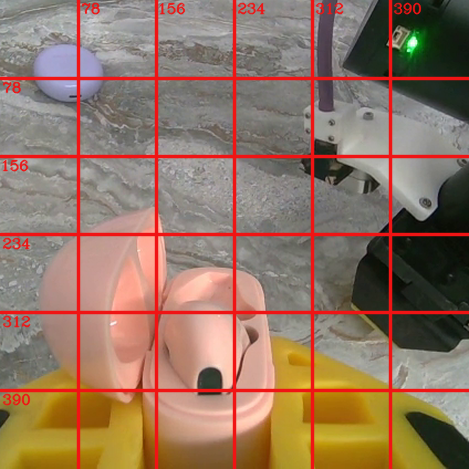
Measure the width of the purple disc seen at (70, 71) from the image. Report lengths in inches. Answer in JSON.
{"estimate_in": 1.9}

